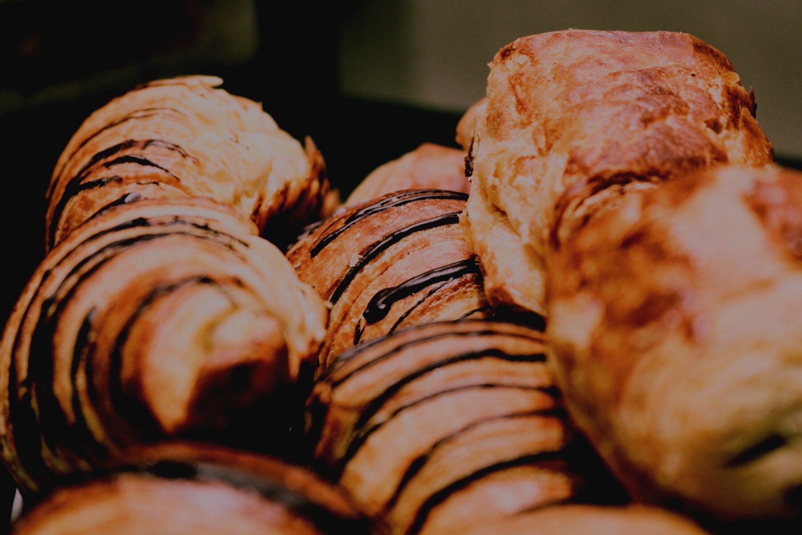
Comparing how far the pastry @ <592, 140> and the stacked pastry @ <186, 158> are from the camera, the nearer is the pastry.
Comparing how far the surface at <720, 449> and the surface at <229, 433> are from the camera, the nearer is the surface at <720, 449>.
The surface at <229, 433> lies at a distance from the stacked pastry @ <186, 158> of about 11.9 centimetres.
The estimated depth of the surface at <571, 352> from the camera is 17.4 centimetres.
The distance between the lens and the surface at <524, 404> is 18.9 centimetres.
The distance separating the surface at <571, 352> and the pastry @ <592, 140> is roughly 5.8 centimetres.
